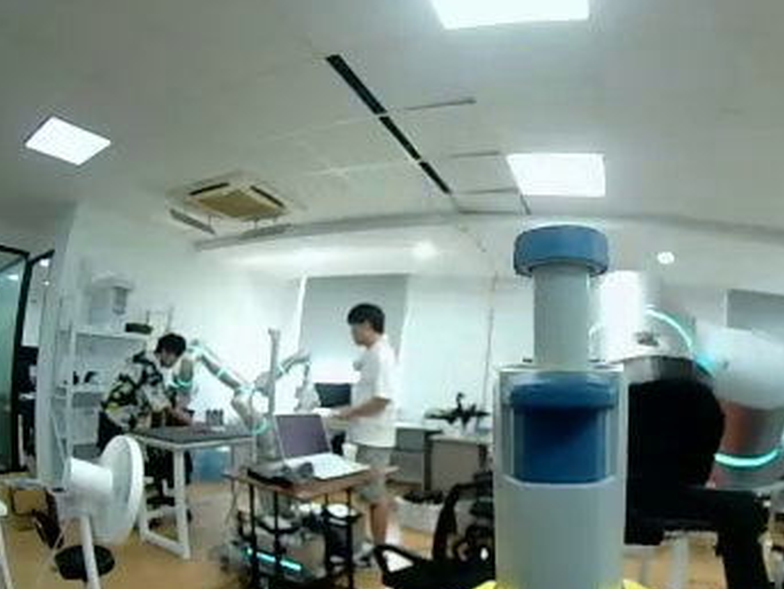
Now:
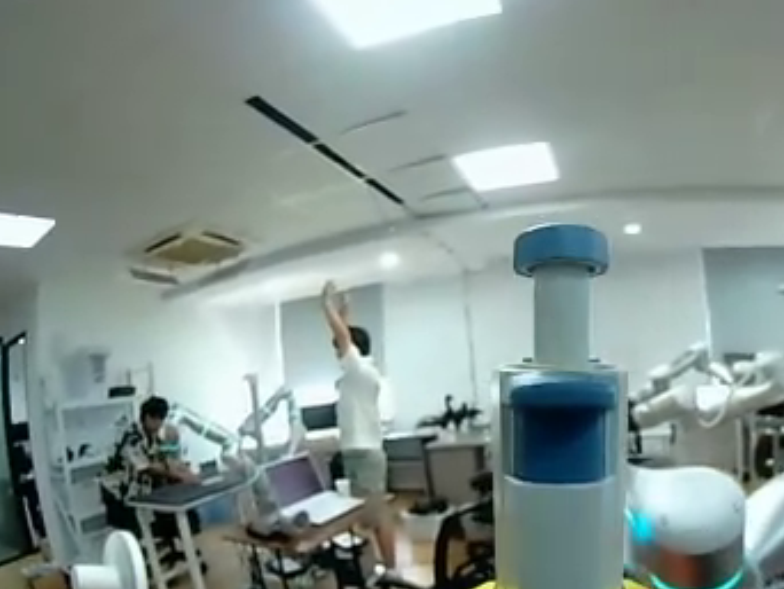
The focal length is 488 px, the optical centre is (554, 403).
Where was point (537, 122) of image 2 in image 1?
[596, 133]
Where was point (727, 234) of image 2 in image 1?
[755, 278]
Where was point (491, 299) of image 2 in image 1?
[515, 306]
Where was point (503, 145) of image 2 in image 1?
[558, 151]
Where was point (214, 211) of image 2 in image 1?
[266, 167]
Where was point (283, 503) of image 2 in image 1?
[287, 454]
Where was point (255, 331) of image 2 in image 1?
[278, 299]
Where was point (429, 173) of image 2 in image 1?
[482, 167]
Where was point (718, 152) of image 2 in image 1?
[761, 191]
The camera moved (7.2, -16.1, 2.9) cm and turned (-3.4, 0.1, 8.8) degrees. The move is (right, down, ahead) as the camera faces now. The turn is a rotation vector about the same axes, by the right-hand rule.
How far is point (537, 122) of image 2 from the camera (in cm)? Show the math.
Same point in image 1: (596, 133)
Lens distortion: too large to triangulate
Estimated depth ~ 233.2 cm
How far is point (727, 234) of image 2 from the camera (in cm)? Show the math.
Same point in image 1: (755, 278)
Lens distortion: too large to triangulate
Estimated depth ~ 445.7 cm
